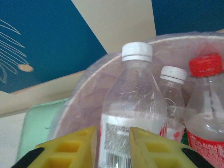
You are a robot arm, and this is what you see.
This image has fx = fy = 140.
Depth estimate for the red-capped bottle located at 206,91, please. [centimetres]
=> About 14.8 cm.
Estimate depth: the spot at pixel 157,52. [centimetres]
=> Depth: 16.2 cm.
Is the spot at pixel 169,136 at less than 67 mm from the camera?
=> nope
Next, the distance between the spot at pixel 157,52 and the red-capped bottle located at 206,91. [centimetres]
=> Around 6.9 cm, point to point.
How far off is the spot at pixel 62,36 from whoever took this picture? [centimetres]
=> 29.1 cm, roughly.
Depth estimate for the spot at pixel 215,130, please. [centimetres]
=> Close to 14.0 cm.
